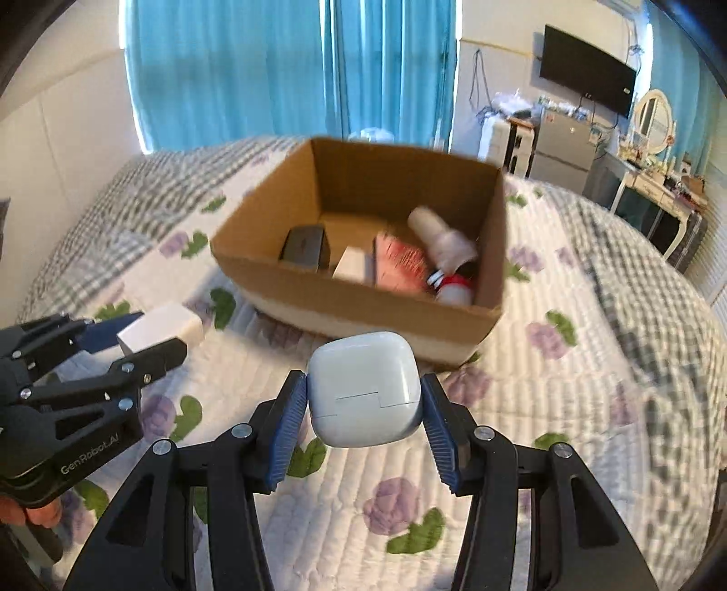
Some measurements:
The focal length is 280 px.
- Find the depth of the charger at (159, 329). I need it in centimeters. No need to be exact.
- 13 cm
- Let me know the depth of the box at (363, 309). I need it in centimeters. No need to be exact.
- 18 cm
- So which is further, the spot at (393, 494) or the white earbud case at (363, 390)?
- the spot at (393, 494)
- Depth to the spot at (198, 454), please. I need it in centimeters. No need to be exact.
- 6 cm
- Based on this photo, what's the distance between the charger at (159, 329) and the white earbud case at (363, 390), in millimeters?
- 121 mm
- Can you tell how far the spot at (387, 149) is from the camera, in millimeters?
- 261 mm
